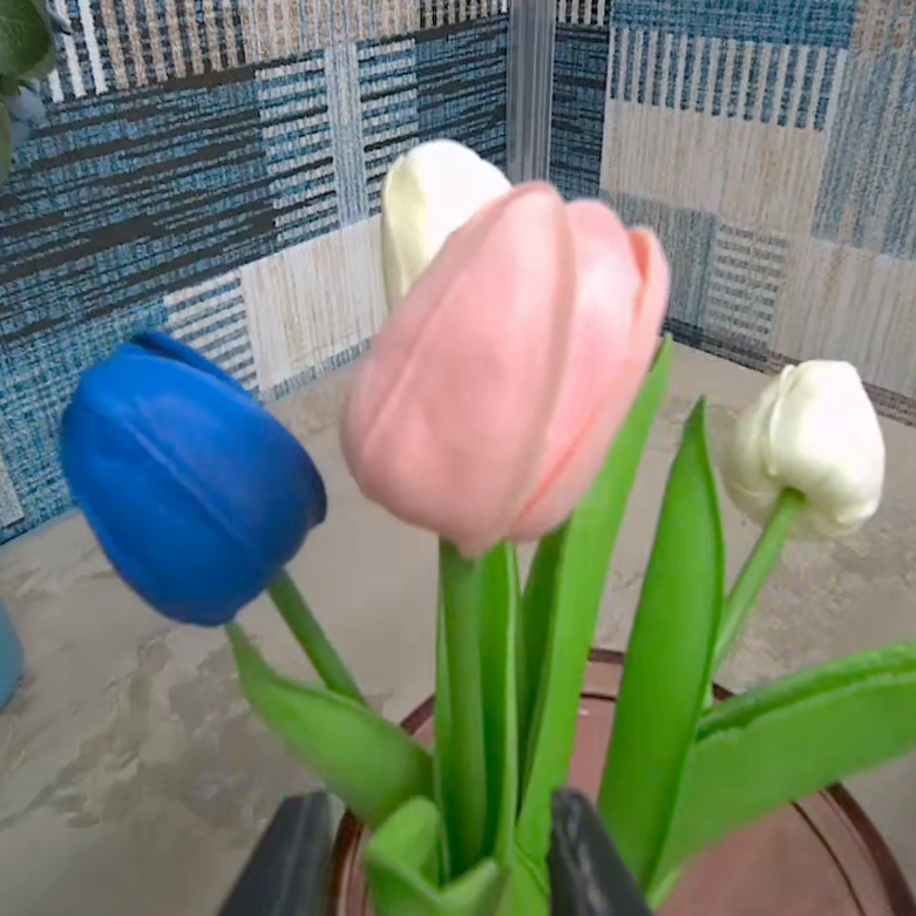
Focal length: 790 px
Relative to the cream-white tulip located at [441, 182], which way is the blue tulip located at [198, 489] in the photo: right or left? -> left
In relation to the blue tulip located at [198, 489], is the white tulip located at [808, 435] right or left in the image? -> right
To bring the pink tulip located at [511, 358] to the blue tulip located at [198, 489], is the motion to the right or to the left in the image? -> left
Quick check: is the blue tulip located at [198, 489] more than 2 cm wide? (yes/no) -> yes
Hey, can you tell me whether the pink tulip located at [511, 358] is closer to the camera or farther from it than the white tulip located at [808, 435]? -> closer
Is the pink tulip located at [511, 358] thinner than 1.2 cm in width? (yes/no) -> no
